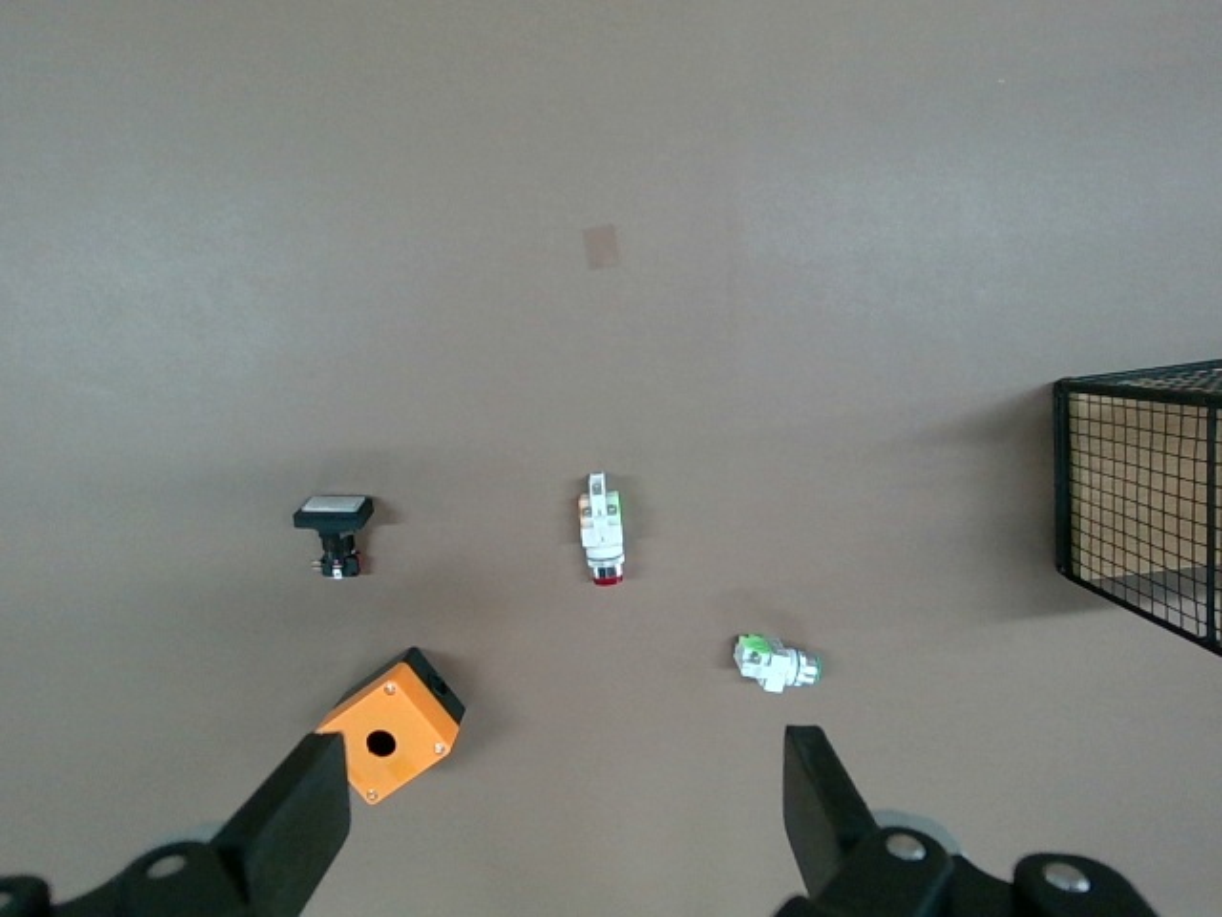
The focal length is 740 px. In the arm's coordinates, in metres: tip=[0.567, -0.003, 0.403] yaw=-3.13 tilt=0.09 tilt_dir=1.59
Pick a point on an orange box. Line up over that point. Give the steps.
Orange box: at (392, 723)
Spot straight below the gripper: (603, 452)
Error right in the picture ≈ -0.157 m
Error up in the picture ≈ -0.186 m
Picture right, in the arm's axes = (cos(yaw), sin(yaw)) = (cos(-3.13), sin(-3.13)) = (-1.000, -0.012)
Picture up, in the arm's axes = (-sin(yaw), cos(yaw)) = (0.012, -1.000)
Move = error right × picture right + error up × picture up = -0.157 × (-1.000, -0.012) + (-0.186) × (0.012, -1.000) = (0.155, 0.188) m
Target = tip + move = (0.567, -0.003) + (0.155, 0.188) = (0.722, 0.185) m
Distance to move = √(0.155² + 0.188²) = 0.244 m
Already lined up (within 0.02 m)? 0.244 ≥ 0.02, so no
